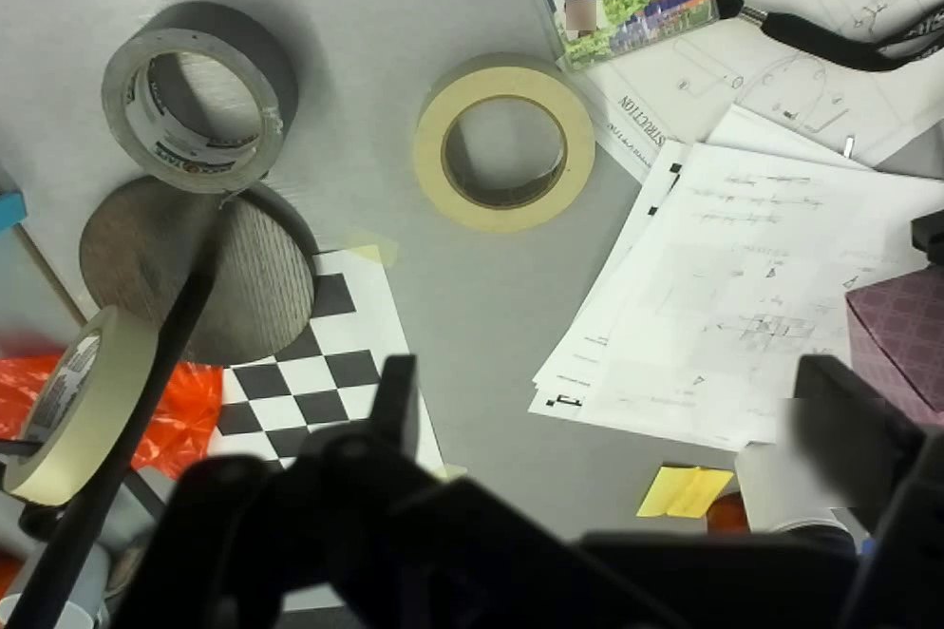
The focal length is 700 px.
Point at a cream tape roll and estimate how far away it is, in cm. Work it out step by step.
Position in the image: (87, 399)
Edge pixels: (32, 501), (133, 316)
Apparent size = sqrt((133 - 32)^2 + (501 - 316)^2) = 211 px
Real size ≈ 10.9 cm
Depth = focal length * real size / apparent size = 700 * 10.9 / 211 = 36.2 cm
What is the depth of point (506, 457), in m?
0.675
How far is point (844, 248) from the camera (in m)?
0.528
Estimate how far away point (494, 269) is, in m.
0.539
